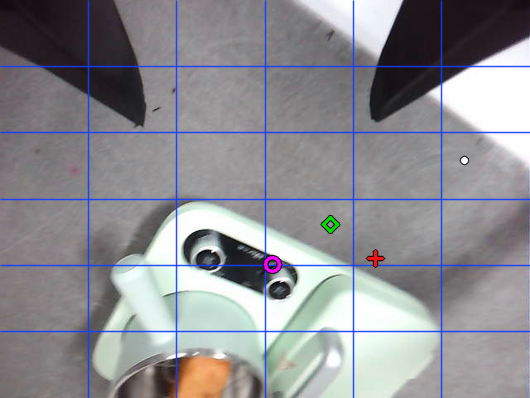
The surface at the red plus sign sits forty-nine centimetres from the camera.
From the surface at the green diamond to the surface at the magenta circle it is ten centimetres.
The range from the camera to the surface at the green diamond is forty-five centimetres.
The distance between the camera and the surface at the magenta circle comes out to forty centimetres.
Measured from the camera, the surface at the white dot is forty-four centimetres away.
